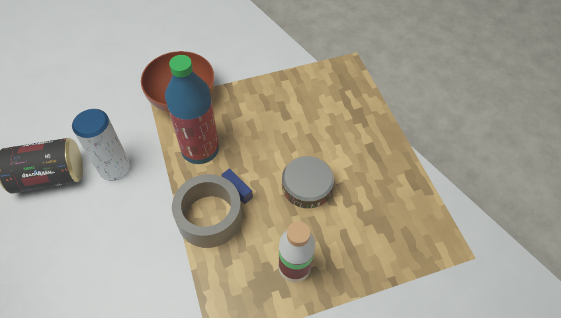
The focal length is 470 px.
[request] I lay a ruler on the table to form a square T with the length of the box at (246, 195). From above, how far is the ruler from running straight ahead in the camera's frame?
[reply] 47°.
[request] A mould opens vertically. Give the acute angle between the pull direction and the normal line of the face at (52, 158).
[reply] 22°.
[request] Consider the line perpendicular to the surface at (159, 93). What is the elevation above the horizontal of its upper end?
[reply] 49°.
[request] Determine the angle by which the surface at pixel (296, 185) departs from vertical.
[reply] 90°.
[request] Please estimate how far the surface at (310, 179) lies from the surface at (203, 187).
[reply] 17.2 centimeters.
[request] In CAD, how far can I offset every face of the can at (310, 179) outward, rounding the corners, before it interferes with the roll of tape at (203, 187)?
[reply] 7.4 centimeters.
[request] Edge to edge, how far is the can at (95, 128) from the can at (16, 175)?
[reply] 2.5 centimeters.
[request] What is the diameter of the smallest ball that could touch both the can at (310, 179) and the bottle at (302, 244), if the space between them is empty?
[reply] 7.3 centimeters.
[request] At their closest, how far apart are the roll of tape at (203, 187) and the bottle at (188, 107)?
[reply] 5.1 centimeters.
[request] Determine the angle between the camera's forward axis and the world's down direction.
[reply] 32°.
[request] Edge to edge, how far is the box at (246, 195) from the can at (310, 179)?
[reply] 5.0 centimeters.
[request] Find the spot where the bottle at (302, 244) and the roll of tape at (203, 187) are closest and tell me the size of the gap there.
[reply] 8.1 centimeters.
